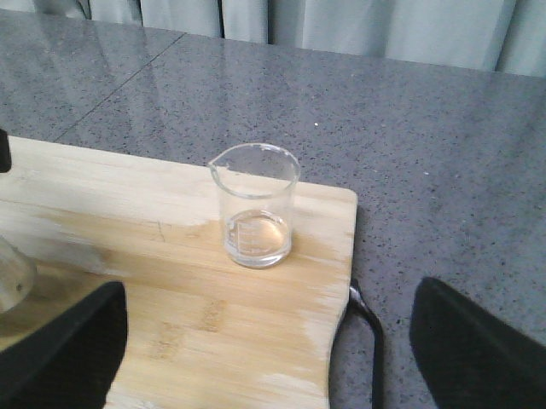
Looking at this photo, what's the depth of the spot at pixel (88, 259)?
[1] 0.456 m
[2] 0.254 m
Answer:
[2] 0.254 m
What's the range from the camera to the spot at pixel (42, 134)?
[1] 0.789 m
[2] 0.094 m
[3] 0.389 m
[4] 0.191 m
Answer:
[3] 0.389 m
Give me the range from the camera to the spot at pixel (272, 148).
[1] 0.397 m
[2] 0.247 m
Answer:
[2] 0.247 m
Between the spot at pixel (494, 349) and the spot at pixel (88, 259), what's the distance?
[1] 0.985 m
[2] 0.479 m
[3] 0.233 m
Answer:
[3] 0.233 m
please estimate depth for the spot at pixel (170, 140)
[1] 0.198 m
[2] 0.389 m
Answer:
[2] 0.389 m
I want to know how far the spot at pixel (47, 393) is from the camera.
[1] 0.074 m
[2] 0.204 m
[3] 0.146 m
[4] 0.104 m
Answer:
[1] 0.074 m
